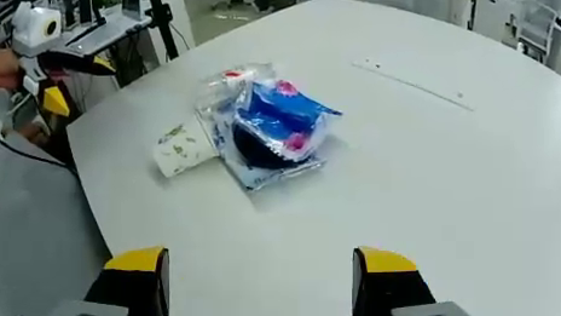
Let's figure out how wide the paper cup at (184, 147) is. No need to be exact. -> ~2 inches.
